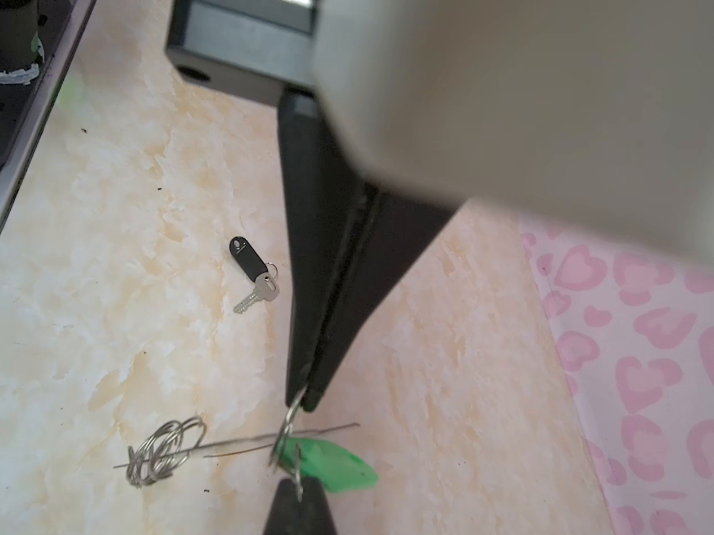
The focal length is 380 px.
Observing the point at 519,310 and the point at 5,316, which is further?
the point at 519,310

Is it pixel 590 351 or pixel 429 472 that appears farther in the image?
pixel 590 351

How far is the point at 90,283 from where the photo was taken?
258 millimetres

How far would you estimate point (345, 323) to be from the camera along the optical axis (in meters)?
0.098

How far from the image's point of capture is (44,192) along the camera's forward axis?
26.3 cm

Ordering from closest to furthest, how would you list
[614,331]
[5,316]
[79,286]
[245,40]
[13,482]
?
1. [245,40]
2. [13,482]
3. [5,316]
4. [79,286]
5. [614,331]

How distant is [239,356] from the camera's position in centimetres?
30.8

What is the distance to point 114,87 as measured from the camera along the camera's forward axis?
0.343 metres

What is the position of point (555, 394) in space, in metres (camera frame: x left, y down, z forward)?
(-0.274, 0.170, 0.584)

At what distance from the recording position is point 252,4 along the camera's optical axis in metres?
0.073

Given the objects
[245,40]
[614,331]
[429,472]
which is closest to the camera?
[245,40]

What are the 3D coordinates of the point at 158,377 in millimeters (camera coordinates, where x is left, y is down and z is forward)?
(149, 77, 261)

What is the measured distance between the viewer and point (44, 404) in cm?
21.1

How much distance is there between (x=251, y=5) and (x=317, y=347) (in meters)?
0.075

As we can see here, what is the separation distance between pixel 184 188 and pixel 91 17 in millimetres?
202

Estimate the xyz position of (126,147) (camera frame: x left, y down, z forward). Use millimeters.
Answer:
(213, -104, 324)

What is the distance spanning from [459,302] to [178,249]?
1.220ft

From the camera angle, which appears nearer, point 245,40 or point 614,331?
point 245,40

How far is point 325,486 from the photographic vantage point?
0.092m

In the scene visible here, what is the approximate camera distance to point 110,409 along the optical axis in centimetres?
23.3

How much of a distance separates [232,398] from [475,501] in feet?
0.910

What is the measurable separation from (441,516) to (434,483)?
0.026 metres

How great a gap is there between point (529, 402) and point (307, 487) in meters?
0.523
